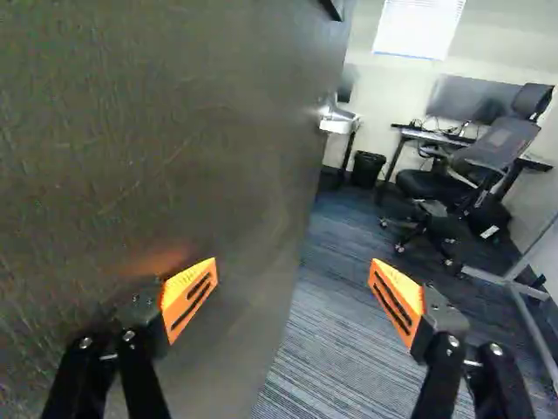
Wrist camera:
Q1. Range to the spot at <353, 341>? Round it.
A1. Roughly 1.0 meters from the viewpoint.

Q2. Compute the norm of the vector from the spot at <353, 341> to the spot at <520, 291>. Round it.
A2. Around 1.3 meters.

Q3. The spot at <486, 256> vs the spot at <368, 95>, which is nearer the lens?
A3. The spot at <486, 256> is closer.

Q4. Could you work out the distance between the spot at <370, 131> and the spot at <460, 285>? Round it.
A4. Close to 1.9 meters.

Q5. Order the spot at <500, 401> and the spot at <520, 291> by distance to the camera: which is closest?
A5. The spot at <500, 401> is in front.

